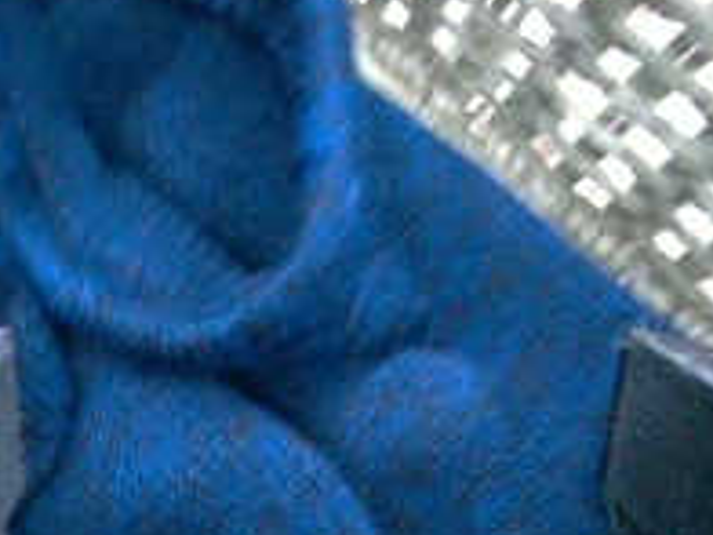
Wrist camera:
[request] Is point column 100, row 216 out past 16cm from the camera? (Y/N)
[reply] N.
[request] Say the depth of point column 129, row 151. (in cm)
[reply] 13.1cm.
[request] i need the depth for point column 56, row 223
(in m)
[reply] 0.112m.
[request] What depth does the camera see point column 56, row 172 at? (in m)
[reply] 0.117m.
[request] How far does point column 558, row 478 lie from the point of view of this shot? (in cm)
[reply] 11.1cm.
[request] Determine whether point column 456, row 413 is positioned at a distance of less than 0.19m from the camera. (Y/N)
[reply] Y.
